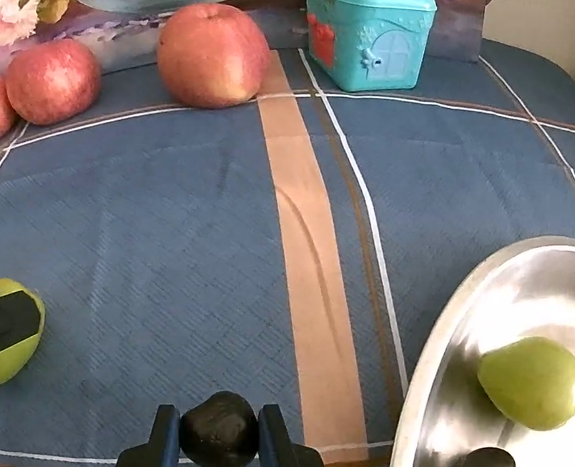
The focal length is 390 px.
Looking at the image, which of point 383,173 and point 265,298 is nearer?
point 265,298

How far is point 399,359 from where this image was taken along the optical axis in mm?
151

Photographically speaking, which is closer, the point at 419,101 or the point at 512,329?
the point at 512,329

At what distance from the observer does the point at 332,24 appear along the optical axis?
0.793 feet

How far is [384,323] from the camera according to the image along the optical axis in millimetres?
160

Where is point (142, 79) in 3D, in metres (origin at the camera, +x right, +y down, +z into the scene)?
(-0.111, -0.132, 0.283)

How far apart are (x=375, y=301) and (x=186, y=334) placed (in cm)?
8.3

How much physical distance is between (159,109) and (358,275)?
7.01 inches

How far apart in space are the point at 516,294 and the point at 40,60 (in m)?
0.328

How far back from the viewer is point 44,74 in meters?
0.221

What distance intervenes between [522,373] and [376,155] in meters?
0.143

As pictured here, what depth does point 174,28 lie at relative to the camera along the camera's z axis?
0.216 m

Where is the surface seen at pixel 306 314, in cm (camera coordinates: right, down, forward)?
(0.8, 3.4, 16.0)

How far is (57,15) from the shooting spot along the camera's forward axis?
0.249 m

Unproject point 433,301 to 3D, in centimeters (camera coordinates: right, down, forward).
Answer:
(6.8, 2.8, 16.7)

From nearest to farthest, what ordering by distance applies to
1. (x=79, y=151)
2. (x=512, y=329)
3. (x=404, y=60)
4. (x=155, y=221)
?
(x=512, y=329) < (x=155, y=221) < (x=79, y=151) < (x=404, y=60)

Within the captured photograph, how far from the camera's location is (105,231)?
0.184 metres

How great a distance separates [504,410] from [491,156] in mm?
172

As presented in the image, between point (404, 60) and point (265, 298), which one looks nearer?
point (265, 298)

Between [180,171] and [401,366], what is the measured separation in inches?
6.01

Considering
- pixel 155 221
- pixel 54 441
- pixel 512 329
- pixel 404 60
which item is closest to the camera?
pixel 54 441

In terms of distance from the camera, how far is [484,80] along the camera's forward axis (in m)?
0.313

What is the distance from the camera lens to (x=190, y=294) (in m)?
0.164
